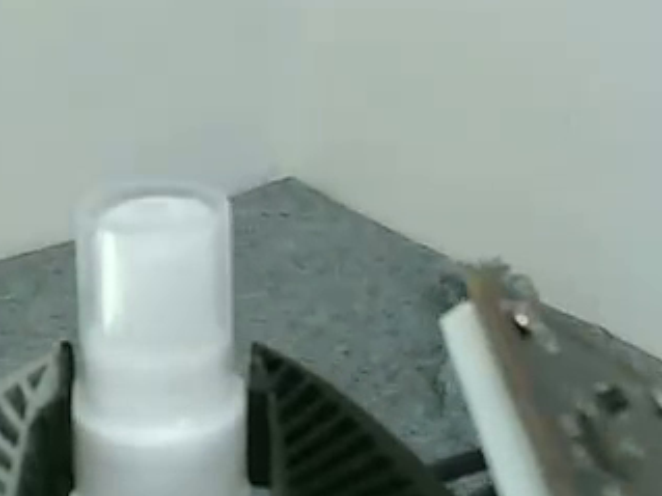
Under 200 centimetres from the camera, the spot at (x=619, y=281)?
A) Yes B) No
A)
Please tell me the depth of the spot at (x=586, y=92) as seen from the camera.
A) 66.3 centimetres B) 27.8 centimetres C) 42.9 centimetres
A)
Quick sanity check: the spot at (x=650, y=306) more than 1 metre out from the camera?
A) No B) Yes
A)
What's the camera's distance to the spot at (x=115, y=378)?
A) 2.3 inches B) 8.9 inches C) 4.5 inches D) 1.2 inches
C)
